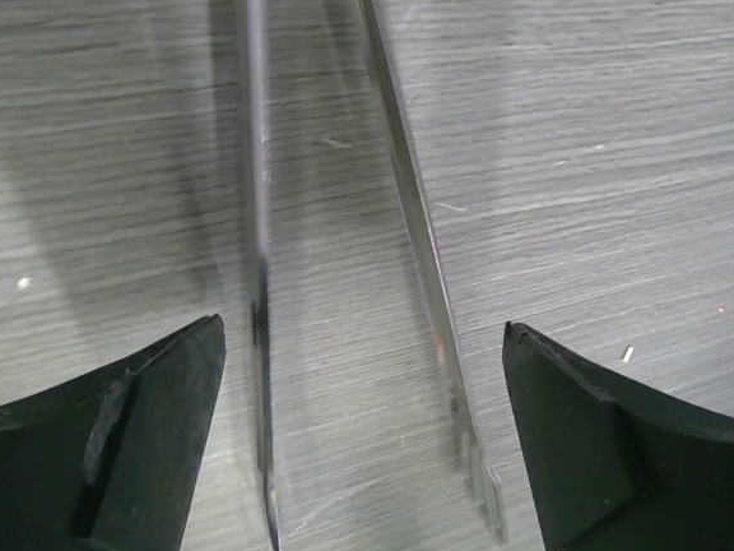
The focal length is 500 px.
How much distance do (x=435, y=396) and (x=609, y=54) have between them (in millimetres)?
148

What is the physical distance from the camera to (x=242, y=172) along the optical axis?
144mm

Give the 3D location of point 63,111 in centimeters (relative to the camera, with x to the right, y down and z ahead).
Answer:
(-7.5, -4.0, 12.2)

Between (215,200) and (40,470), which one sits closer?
(40,470)

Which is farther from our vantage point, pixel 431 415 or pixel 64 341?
pixel 431 415

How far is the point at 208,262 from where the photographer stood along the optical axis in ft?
0.51

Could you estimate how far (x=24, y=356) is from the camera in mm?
151

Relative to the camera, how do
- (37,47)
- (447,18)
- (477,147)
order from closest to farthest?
(37,47) → (447,18) → (477,147)

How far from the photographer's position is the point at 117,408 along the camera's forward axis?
0.275 ft

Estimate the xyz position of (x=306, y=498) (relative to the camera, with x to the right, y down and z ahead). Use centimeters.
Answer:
(-2.8, 10.1, 22.7)

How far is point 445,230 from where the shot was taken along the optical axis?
0.18m

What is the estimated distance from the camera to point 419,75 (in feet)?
0.48

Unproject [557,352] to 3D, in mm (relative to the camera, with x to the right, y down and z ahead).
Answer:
(43, 17, 112)

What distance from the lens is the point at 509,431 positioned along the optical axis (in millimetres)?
252

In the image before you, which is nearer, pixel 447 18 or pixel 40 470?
pixel 40 470

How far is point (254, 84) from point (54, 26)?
46mm

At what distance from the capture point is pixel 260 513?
0.732 feet

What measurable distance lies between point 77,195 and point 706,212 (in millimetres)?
243

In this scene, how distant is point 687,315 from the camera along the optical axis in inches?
9.94

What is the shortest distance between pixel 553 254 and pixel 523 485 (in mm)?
154

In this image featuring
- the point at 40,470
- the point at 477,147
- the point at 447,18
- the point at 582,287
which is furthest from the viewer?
the point at 582,287

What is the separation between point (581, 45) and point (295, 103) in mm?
94

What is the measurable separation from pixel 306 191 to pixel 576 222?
0.360 feet
